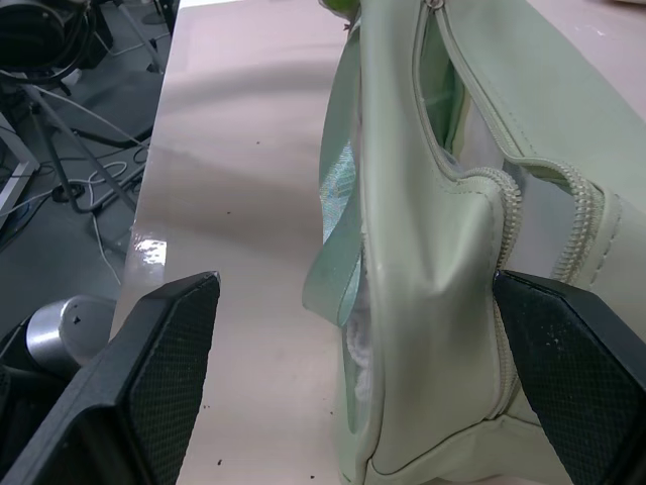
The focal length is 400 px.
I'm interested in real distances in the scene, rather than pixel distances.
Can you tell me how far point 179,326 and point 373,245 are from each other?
0.044 meters

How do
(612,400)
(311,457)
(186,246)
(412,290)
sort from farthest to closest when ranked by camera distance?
1. (186,246)
2. (311,457)
3. (412,290)
4. (612,400)

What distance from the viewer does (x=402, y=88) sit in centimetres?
11.7

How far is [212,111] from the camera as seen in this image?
419mm

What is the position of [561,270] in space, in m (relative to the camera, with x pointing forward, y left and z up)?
(0.088, -0.055, -0.006)

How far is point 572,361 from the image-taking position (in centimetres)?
7.0

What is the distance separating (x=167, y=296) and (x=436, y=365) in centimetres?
6.3

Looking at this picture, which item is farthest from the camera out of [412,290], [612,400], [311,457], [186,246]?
[186,246]

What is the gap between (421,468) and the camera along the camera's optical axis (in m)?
0.116

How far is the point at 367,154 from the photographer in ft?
0.345

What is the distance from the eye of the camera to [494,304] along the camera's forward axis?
9.9 cm

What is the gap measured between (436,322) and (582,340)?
2.9cm

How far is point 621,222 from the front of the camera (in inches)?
3.42

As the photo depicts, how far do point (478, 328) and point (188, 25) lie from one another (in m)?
0.641

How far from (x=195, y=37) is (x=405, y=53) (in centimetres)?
52.7

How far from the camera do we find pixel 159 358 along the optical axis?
2.58 inches

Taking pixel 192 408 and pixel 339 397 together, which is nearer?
pixel 192 408

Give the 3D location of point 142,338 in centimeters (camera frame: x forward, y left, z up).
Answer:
(6.6, 2.9, -1.6)

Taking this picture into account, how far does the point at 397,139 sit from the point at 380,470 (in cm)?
9.1

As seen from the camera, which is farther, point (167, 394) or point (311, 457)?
point (311, 457)

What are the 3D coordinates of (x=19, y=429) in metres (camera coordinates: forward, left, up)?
(0.280, 0.213, -0.134)

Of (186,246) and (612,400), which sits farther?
(186,246)

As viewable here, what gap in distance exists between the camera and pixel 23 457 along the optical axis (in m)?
0.052
